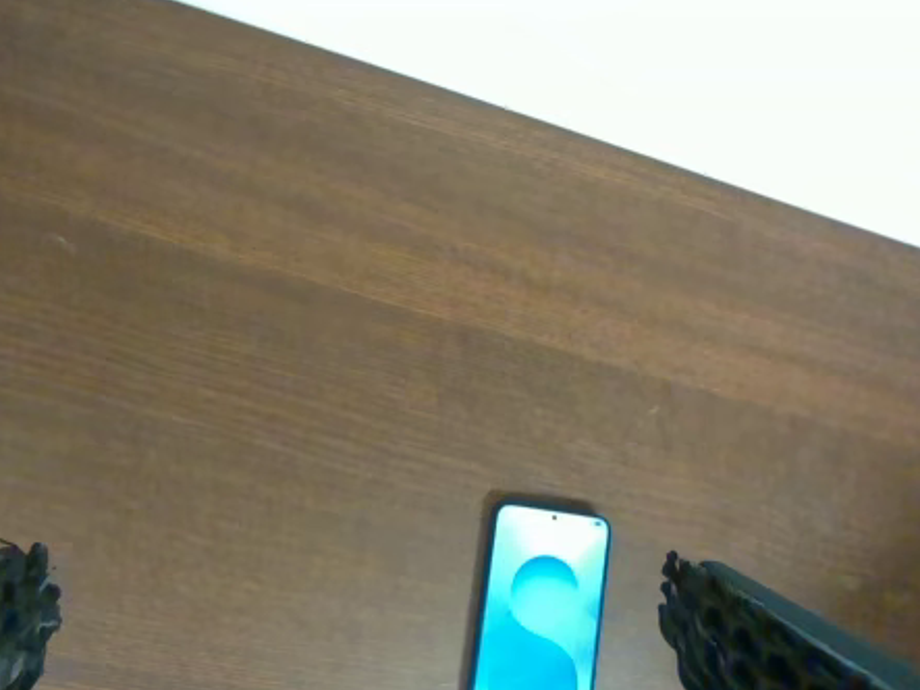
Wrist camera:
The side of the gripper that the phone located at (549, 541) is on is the right.
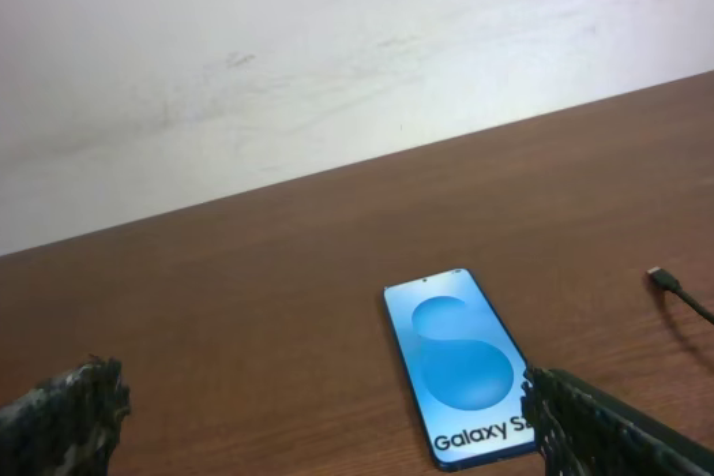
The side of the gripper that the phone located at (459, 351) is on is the right.
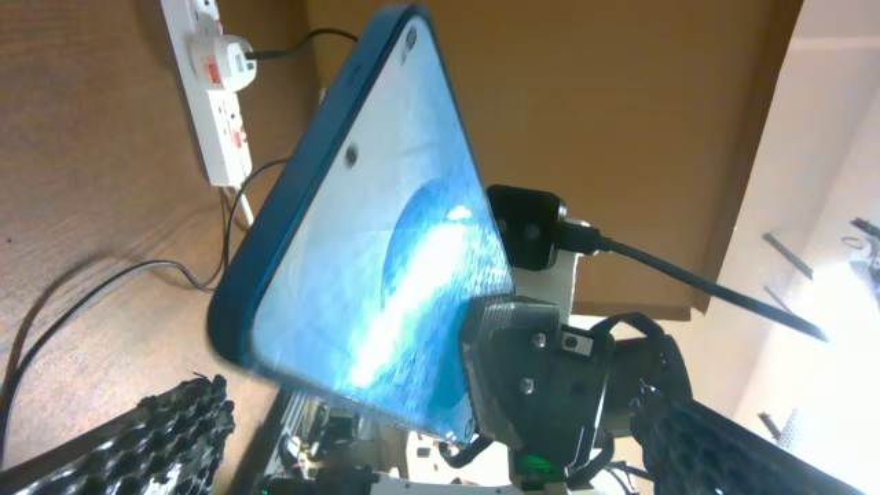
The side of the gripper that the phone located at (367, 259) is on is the left.
